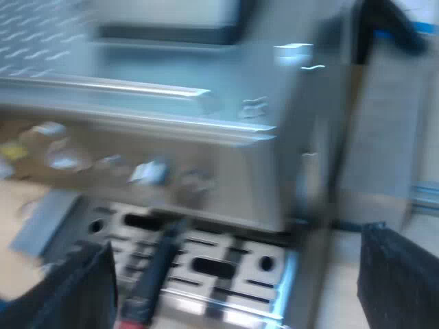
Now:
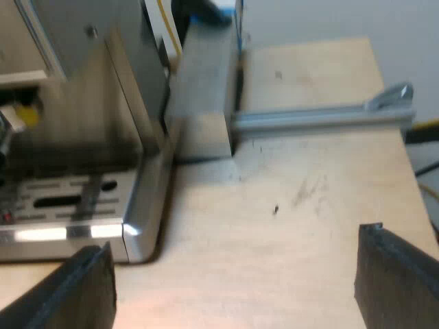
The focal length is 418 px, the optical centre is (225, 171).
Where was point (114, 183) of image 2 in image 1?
[272, 261]
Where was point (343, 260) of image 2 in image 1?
out of view
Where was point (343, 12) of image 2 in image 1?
out of view
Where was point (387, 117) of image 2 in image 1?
out of view
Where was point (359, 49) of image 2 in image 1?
out of view
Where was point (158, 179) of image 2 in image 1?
[318, 265]
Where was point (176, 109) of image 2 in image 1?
[348, 181]
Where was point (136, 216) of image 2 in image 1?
[295, 315]
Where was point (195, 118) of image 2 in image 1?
[370, 199]
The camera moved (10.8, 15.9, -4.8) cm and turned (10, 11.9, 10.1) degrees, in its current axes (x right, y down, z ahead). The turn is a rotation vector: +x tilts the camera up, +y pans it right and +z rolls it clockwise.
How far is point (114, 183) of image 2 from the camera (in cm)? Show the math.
Same point in image 1: (272, 261)
Lens distortion: small
Without the rotation = (272, 261) rotated by (-10, -11.9, -10.1) degrees = (208, 338)
Disparity in y = 338 - 183 = 155 px
Pixels from centre = 338 - 171 = 167 px
Depth = (focal length * move down - pixels from centre * move ahead) / disparity = (418 * 15.9 - 167 * (-4.8)) / 155 = (6646.2 - (-801.6)) / 155 = 7447.8 / 155 = 48.1 cm
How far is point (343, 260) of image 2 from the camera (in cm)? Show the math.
Same point in image 1: out of view, so can't triangulate
Depth by eye ~ 42.7 cm
